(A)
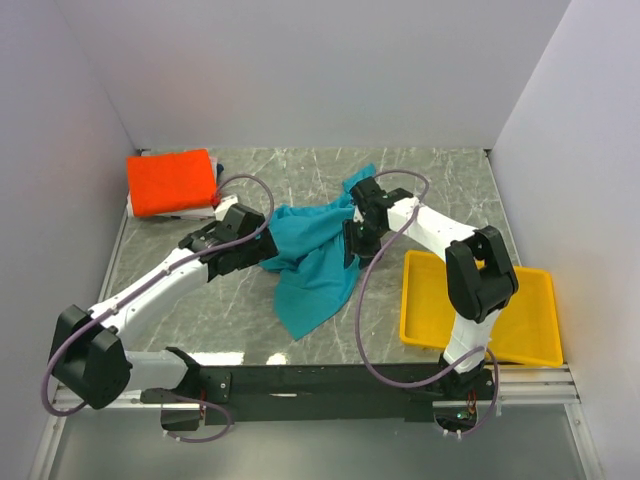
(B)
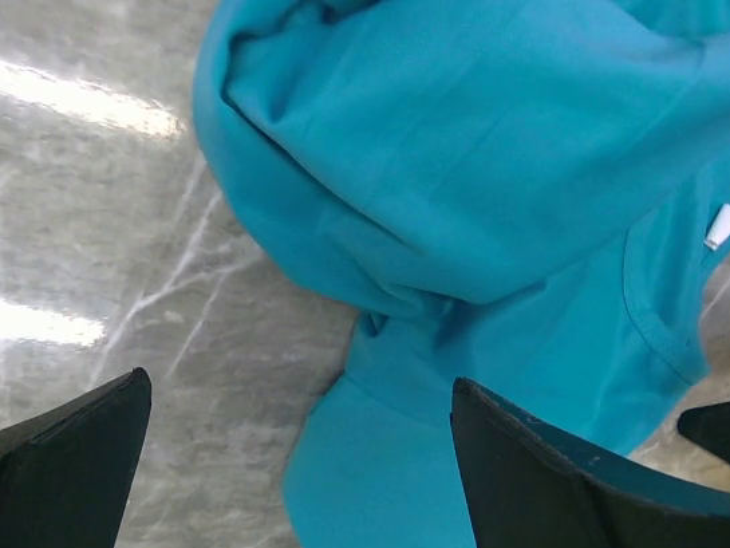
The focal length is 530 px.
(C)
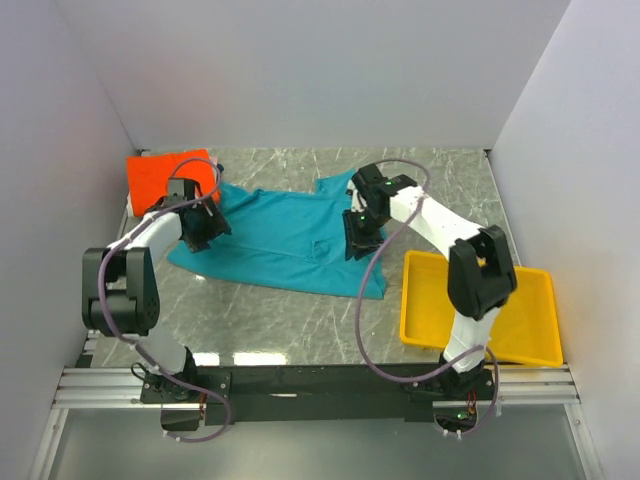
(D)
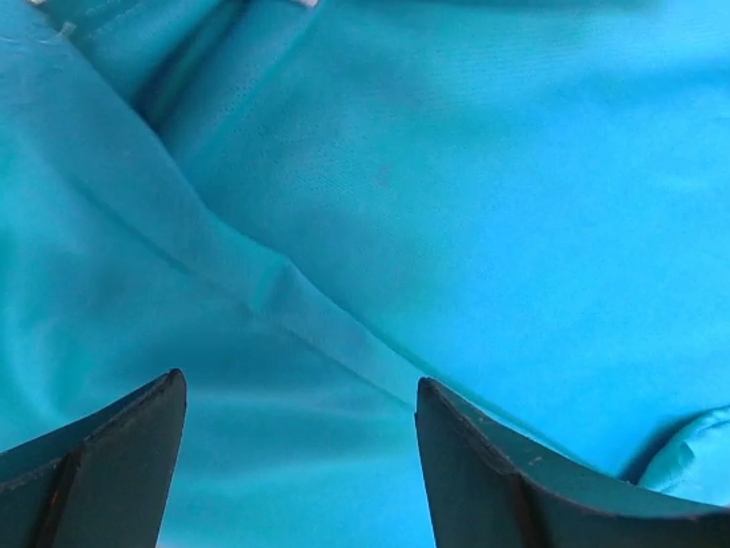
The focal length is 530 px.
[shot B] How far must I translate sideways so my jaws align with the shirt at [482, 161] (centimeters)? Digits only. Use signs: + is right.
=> 7
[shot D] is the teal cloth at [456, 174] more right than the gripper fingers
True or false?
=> true
